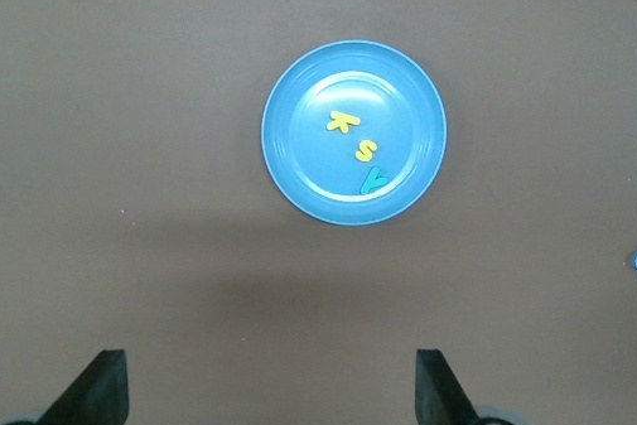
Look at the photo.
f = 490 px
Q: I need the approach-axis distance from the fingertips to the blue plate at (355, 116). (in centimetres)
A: 38.3 cm
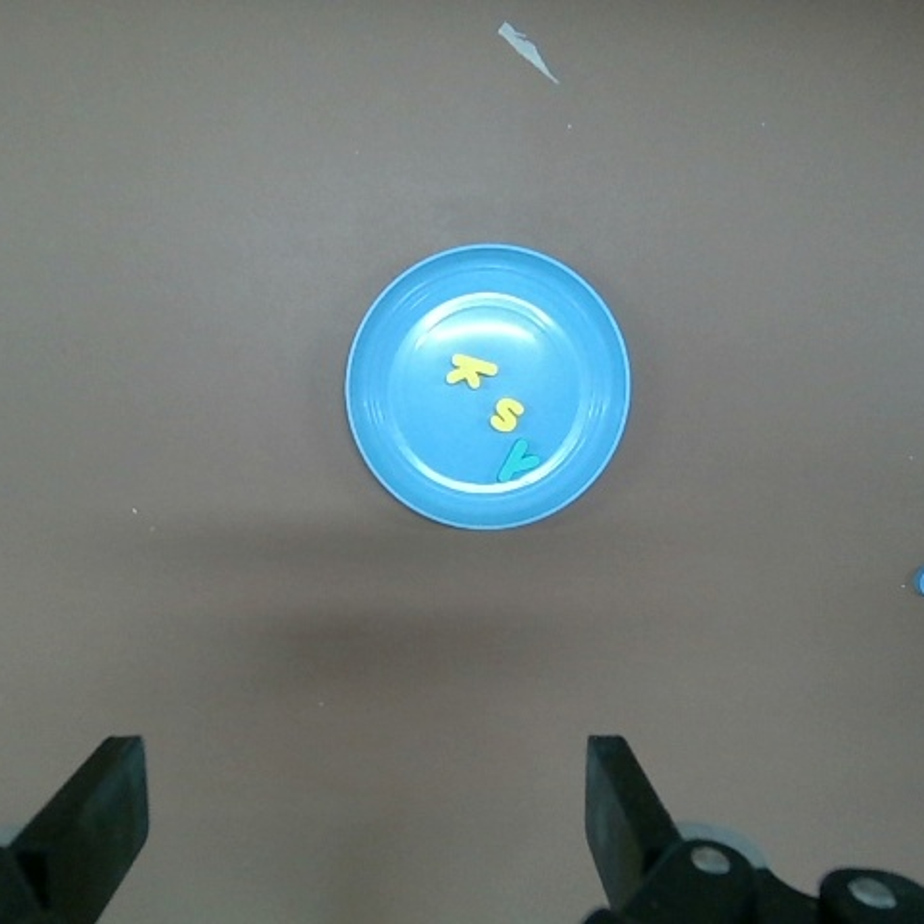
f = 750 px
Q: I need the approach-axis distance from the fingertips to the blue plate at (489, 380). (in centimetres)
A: 38.1 cm
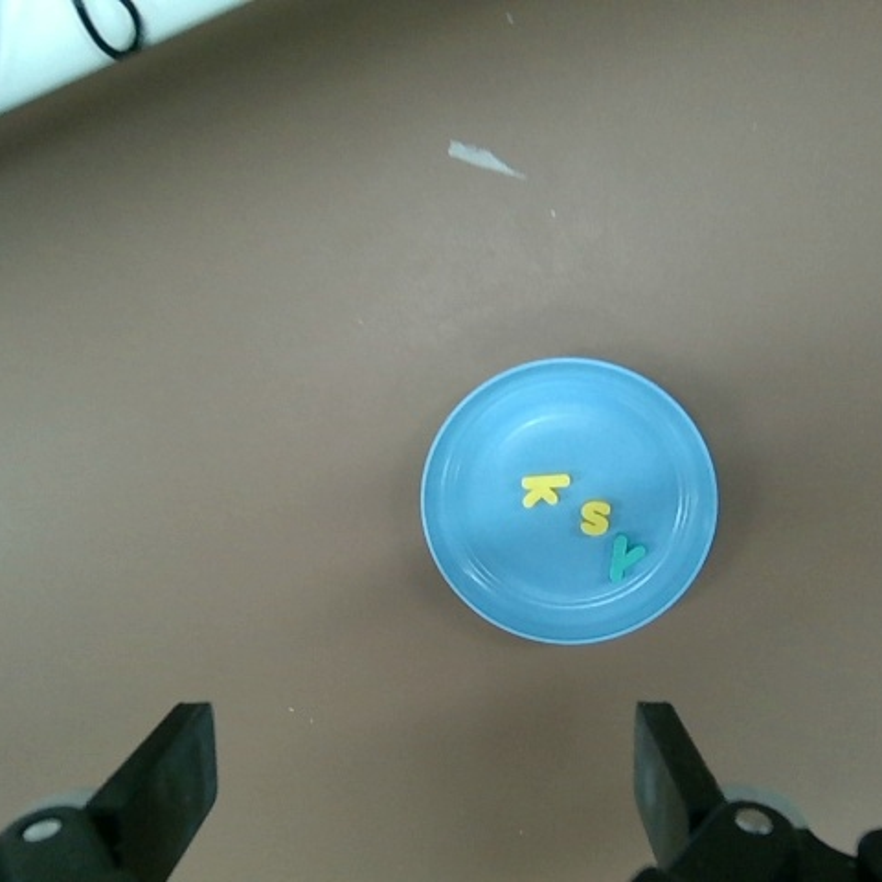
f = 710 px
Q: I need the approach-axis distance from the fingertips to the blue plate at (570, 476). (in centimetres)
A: 33.2 cm
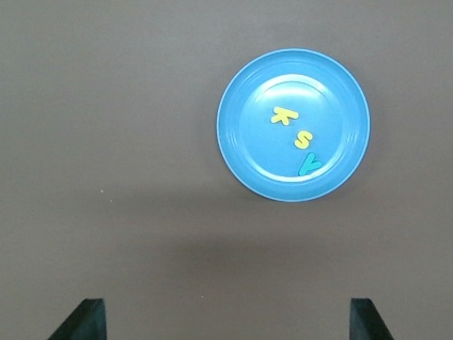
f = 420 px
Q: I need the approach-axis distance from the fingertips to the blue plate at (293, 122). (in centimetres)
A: 39.5 cm
